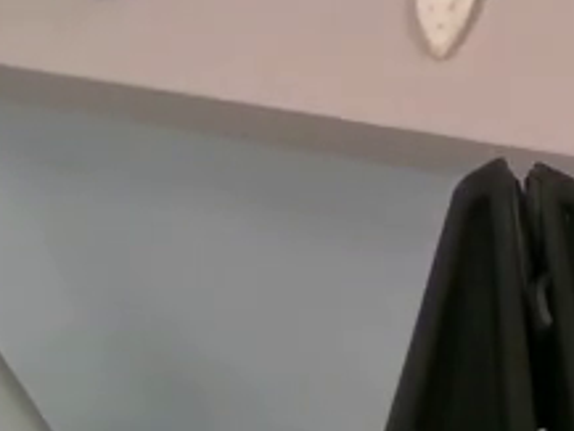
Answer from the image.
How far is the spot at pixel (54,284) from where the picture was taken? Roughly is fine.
461 mm

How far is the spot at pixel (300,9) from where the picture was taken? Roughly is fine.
329 mm

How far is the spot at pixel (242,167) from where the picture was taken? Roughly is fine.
335 mm

